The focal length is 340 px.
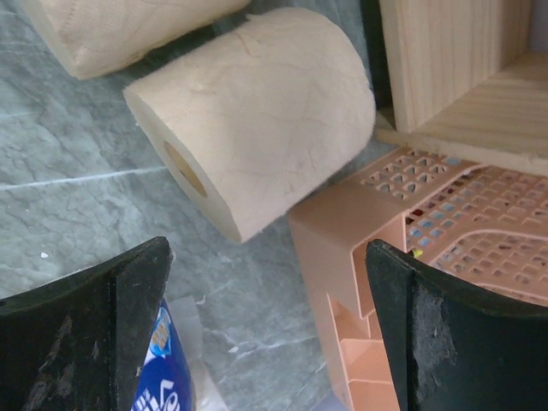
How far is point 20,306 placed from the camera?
6.8 centimetres

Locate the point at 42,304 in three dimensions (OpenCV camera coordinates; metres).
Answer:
(-0.050, 0.021, 0.070)

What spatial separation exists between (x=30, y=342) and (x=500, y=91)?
1.210 feet

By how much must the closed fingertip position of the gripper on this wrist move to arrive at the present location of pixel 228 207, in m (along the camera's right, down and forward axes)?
(-0.023, -0.015, 0.017)

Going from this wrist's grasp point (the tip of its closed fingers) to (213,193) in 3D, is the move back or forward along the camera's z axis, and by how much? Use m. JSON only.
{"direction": "forward", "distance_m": 0.019}

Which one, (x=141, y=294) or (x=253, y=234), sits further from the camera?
(x=253, y=234)

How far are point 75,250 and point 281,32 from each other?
0.195 m

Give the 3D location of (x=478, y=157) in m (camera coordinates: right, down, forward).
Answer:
(0.147, -0.034, 0.248)

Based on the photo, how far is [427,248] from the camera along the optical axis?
1.165ft

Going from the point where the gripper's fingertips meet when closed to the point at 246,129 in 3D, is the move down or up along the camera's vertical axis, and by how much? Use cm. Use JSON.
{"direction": "up", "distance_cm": 5.2}

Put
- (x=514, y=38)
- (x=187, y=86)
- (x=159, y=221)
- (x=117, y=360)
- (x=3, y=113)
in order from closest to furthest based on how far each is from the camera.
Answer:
(x=117, y=360) < (x=187, y=86) < (x=3, y=113) < (x=159, y=221) < (x=514, y=38)

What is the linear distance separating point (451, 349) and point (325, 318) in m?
0.305

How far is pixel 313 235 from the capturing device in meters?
0.301

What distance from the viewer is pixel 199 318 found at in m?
0.309

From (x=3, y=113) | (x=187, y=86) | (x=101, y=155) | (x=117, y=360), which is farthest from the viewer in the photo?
(x=101, y=155)

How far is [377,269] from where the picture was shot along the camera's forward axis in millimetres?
134

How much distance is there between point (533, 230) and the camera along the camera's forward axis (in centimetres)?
33.9

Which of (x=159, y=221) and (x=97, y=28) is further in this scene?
(x=159, y=221)

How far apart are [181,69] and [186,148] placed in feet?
0.137

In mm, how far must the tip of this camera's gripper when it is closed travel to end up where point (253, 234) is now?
46

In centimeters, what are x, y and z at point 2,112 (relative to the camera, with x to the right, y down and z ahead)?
(-15.6, -5.1, 18.7)

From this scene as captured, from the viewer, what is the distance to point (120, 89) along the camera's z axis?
216mm

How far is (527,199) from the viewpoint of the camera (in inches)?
15.16

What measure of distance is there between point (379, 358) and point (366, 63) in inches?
13.75

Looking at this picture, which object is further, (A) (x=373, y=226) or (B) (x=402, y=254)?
(A) (x=373, y=226)

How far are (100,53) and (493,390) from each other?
0.564 feet

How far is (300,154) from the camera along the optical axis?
0.180m
